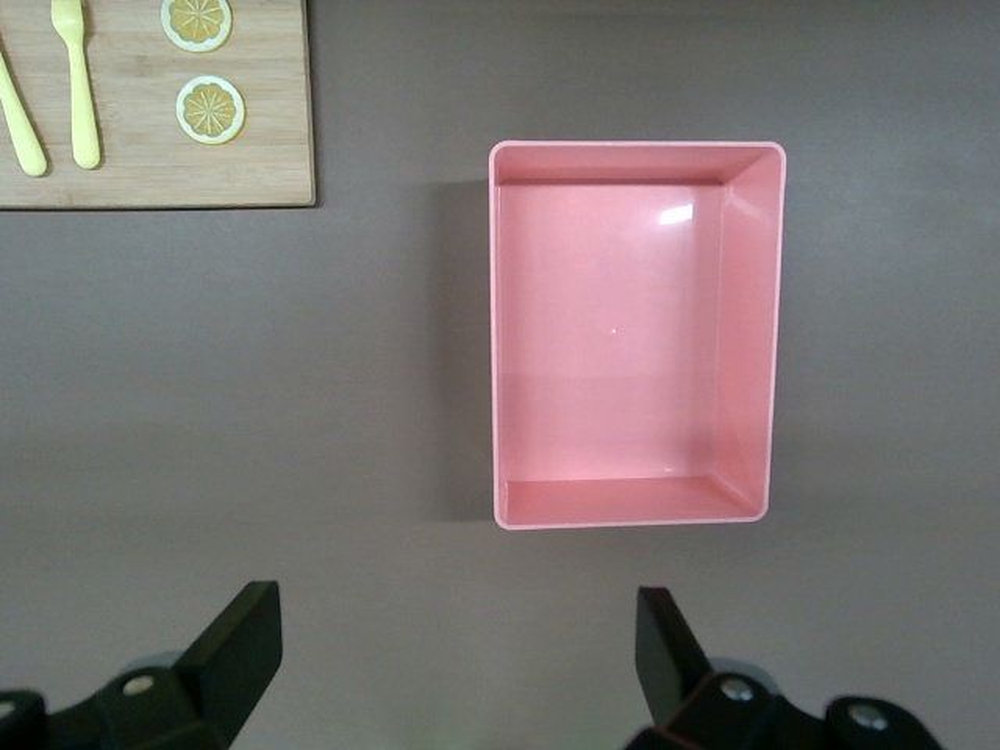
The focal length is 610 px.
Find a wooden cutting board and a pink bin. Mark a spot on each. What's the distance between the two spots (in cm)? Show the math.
Wooden cutting board: pixel (153, 167), depth: about 55.1 cm
Pink bin: pixel (636, 250), depth: about 59.0 cm
Difference across the image: about 45.6 cm
Depth difference = 59.0 - 55.1 = 3.9 cm
Distance = sqrt(difference across the image^2 + depth difference^2) = sqrt(45.6^2 + 3.9^2) = 45.8 cm
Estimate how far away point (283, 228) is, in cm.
57.2
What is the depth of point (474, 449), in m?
0.612
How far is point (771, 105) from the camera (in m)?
0.574
